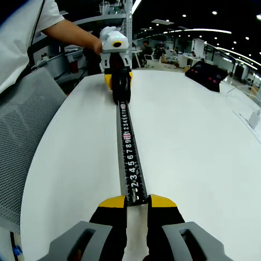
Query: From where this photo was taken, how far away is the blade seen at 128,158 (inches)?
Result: 6.1 in.
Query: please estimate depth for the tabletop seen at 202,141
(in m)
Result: 0.186 m.
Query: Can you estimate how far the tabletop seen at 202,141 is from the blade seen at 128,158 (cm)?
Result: 14.3 cm.
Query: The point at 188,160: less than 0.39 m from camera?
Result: Yep.
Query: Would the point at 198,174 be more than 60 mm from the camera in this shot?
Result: Yep.
